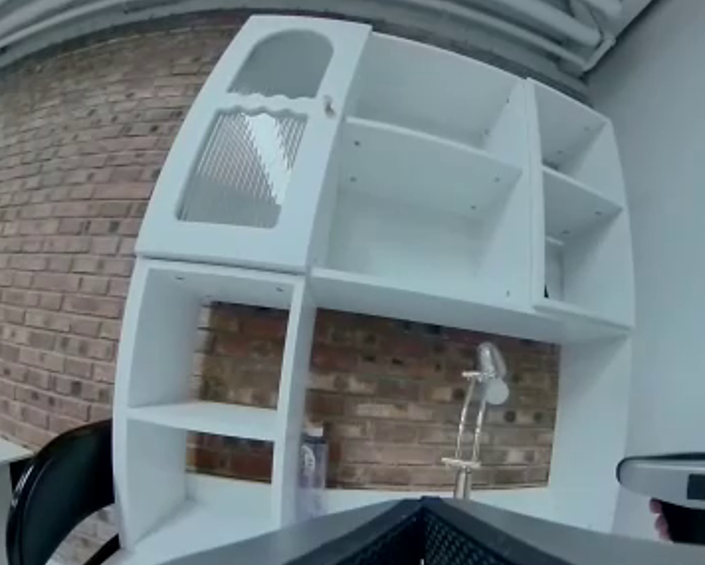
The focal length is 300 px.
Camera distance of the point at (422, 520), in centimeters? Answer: About 8.1 cm.
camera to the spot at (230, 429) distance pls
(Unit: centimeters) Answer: About 41.2 cm.
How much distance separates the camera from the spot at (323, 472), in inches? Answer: About 21.7 in.
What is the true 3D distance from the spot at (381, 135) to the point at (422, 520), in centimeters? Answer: About 63.7 cm.
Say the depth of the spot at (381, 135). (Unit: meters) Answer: About 0.593 m.
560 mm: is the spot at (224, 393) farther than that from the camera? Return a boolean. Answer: True
